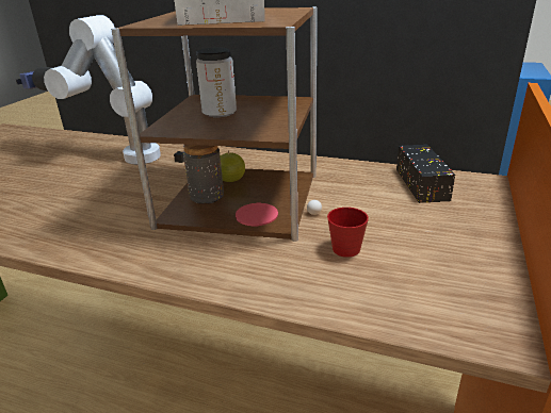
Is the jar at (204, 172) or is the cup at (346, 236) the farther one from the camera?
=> the jar
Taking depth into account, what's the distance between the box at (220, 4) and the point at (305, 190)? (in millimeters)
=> ~488 millimeters
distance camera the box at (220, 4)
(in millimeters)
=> ~802 millimeters
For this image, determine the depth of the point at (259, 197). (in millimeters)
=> ~1100 millimeters
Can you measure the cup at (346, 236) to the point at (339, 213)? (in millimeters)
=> ~70 millimeters
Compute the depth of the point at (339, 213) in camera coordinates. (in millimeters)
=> ~915 millimeters
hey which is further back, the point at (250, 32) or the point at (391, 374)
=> the point at (391, 374)
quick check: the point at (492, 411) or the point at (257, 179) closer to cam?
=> the point at (492, 411)
